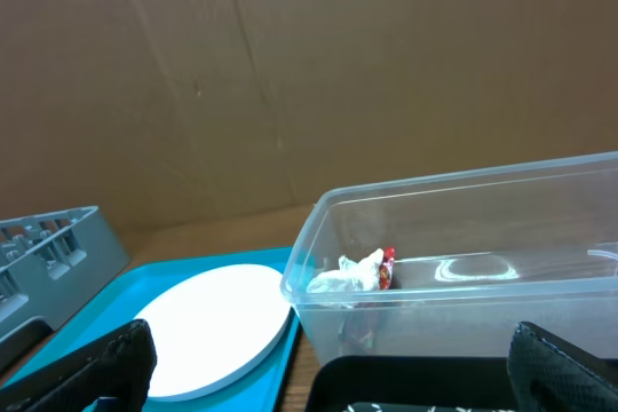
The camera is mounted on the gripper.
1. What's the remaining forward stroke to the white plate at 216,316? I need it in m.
It's 0.253 metres.
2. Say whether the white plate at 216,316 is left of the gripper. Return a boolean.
true
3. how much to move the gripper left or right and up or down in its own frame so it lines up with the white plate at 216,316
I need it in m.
It's 0.128 metres to the left and 0.215 metres down in the gripper's frame.
